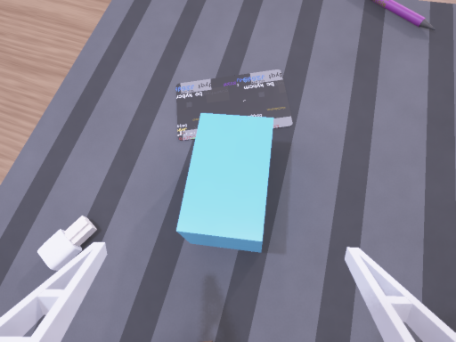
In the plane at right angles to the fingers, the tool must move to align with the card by 3 millimeters to the right and 28 millimeters up.
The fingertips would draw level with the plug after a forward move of 62 millimeters.
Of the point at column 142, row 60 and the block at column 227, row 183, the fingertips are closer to the block at column 227, row 183.
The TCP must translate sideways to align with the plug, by 100 millimeters to the left.
